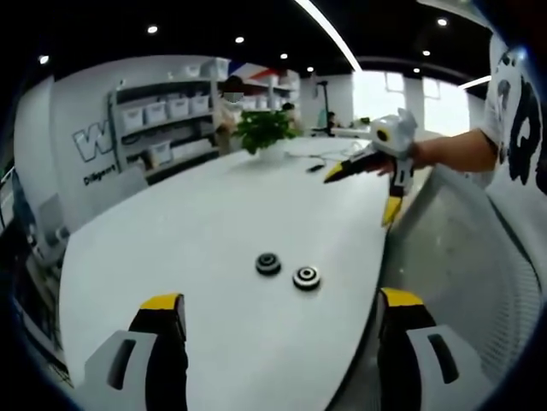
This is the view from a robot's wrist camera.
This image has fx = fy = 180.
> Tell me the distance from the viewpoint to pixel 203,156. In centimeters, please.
263.8
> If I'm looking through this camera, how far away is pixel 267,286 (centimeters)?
27.2
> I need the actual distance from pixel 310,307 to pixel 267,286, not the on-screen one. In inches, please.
3.1
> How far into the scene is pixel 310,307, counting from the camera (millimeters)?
229
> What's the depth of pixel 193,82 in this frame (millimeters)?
1832
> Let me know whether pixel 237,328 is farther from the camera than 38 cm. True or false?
false
